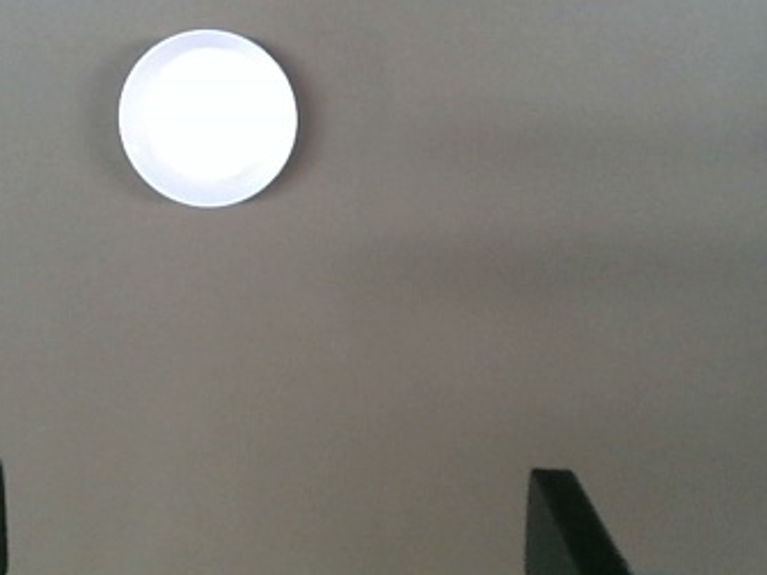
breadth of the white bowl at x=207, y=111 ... 4.8 inches
